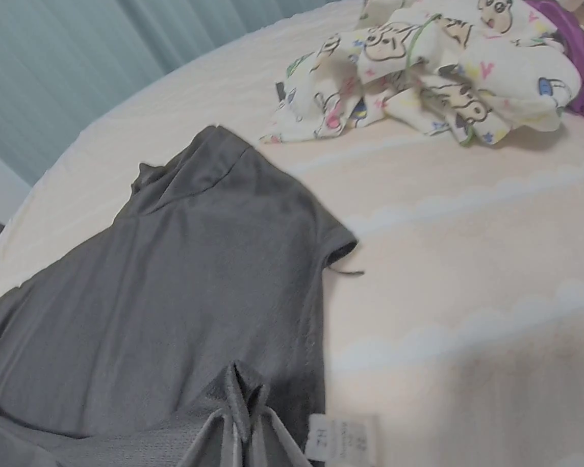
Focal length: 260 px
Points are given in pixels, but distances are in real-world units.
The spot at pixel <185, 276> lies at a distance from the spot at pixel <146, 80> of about 167.3 centimetres.
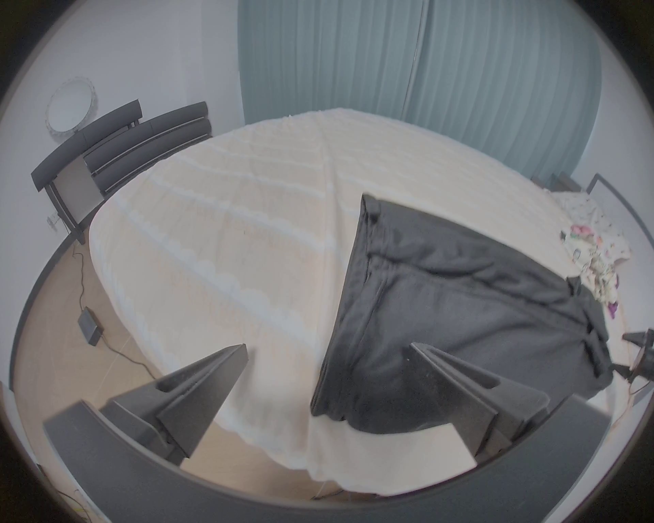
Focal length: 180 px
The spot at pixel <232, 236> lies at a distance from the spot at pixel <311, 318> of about 11.1 centimetres.
